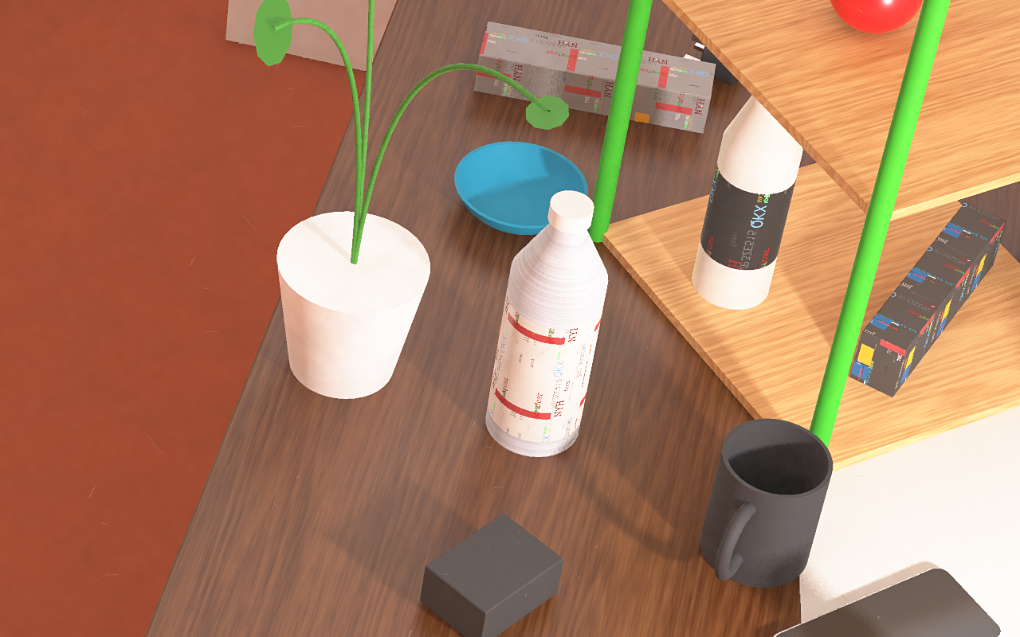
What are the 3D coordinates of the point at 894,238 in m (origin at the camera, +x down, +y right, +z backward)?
(-0.063, 0.303, -2.435)

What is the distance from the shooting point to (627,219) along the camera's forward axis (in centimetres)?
241.1

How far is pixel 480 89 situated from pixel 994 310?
0.459 metres

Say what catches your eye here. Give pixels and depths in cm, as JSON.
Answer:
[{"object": "box", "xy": [593, 76], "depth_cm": 249.6}]

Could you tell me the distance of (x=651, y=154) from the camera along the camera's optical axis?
98.06 inches

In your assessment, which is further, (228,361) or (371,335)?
(228,361)

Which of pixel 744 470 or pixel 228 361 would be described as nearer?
pixel 744 470

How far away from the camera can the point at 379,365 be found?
7.274 ft

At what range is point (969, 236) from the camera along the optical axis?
237.2cm

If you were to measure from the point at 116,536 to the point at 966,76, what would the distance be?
1.181 metres

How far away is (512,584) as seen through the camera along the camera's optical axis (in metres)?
2.071

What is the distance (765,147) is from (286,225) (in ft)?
4.130

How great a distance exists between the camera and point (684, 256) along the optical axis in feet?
7.828

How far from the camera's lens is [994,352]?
2.349 m

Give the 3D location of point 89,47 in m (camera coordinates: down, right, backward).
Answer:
(-0.318, -0.493, -3.623)

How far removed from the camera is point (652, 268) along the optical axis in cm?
237.1

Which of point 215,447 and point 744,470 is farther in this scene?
point 215,447

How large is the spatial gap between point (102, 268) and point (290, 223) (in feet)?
0.736
